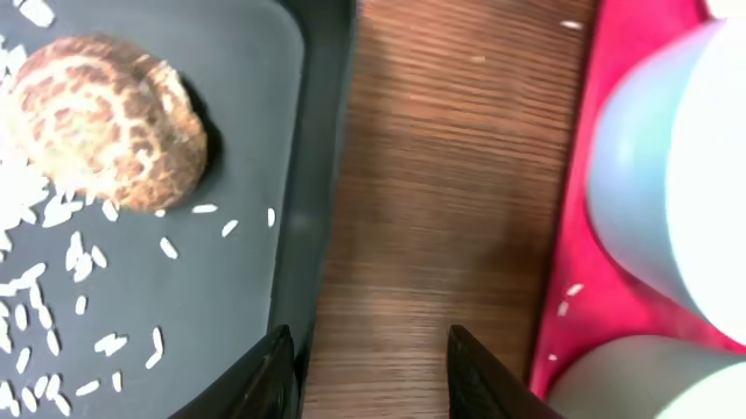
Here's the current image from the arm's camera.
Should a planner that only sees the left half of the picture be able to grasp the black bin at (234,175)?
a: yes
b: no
a
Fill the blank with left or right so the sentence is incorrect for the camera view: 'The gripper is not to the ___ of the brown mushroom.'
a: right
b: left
a
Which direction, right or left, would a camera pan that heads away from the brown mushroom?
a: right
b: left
a
